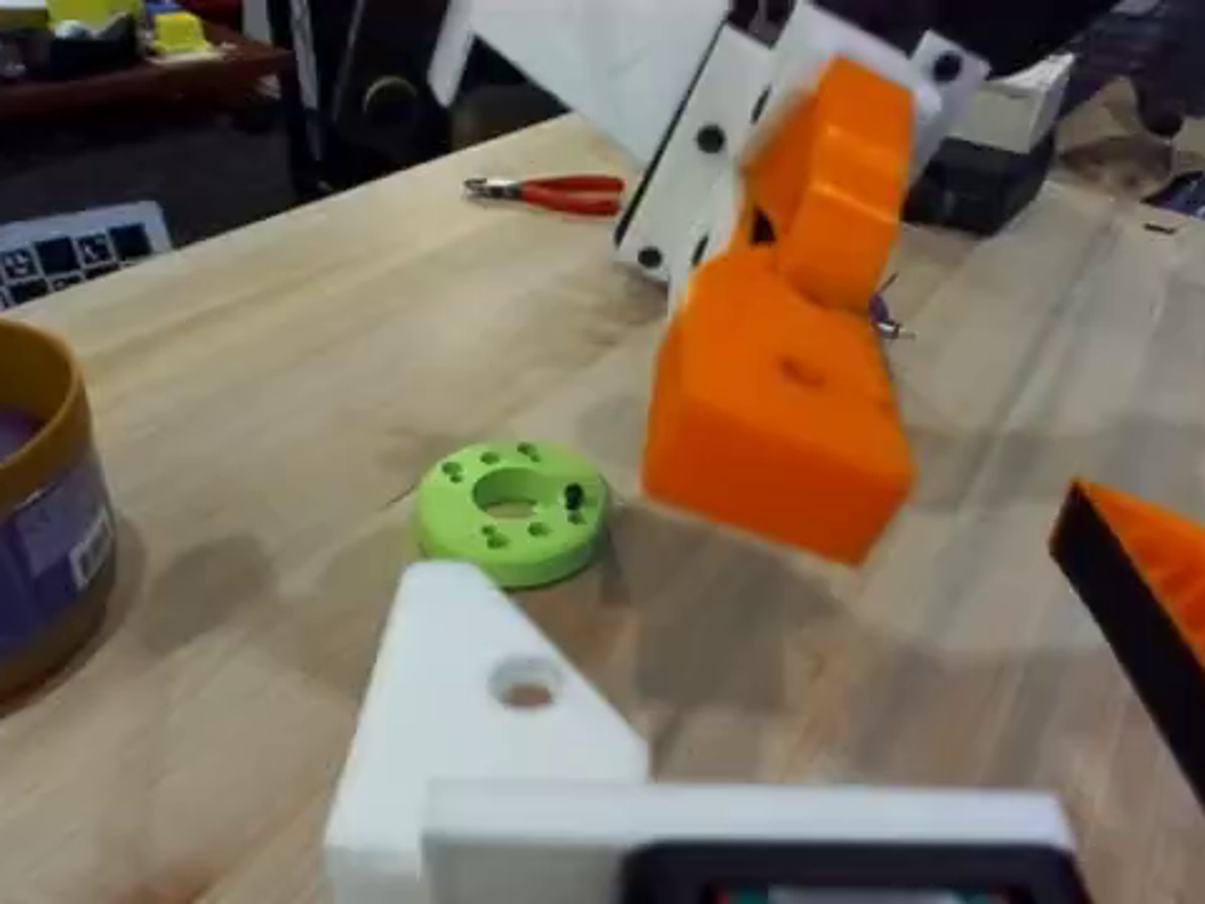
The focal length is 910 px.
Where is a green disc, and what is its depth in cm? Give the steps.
Pixel: (510, 513)
Edge pixels: (417, 514), (606, 514)
Span in pixels = 606 - 417 = 189 px
Physical span ≈ 8.3 cm
Depth = focal length * physical span / span in pixels = 910 * 8.3 / 189 = 40.0 cm
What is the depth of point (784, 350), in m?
0.150
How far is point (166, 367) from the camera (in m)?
0.526
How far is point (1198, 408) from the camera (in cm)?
56.1
